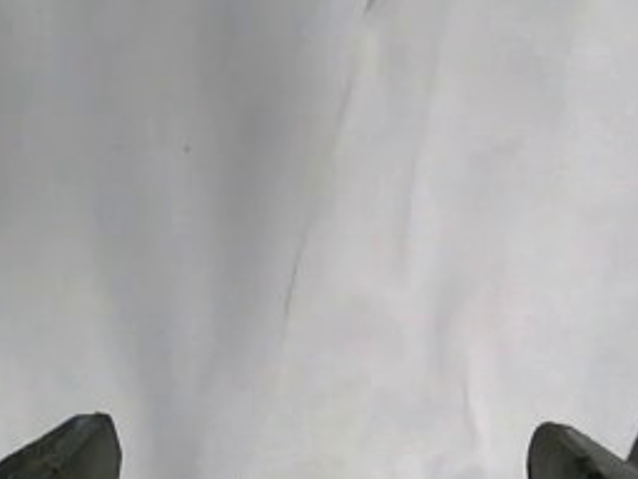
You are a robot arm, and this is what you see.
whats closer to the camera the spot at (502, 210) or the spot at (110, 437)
spot at (110, 437)

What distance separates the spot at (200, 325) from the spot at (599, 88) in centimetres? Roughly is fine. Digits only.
10

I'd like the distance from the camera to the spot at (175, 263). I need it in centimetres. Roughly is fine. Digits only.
21

